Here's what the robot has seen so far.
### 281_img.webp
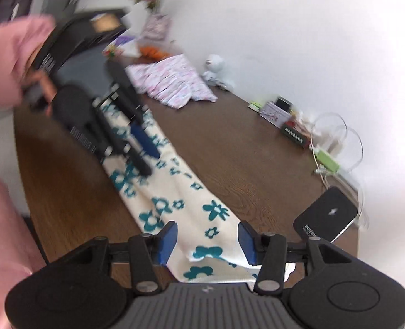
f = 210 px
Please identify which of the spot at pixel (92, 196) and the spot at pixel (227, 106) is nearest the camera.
spot at pixel (92, 196)
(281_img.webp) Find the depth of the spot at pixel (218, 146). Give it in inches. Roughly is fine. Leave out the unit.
16
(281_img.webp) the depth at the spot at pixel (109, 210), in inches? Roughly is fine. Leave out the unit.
8
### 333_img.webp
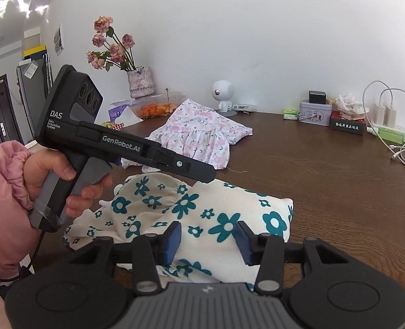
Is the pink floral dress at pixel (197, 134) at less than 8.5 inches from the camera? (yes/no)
no
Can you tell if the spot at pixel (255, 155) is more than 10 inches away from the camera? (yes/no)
yes
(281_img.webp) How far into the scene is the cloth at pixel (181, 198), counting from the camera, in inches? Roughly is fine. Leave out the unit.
9
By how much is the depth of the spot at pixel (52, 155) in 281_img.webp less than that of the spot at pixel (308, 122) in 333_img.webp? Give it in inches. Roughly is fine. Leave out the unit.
14
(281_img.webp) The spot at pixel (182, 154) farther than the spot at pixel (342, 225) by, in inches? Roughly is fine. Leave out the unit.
5
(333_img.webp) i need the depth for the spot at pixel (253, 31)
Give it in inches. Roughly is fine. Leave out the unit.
24
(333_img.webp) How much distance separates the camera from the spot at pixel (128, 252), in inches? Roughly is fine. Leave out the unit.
3
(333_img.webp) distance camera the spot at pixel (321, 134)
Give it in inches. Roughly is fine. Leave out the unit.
19
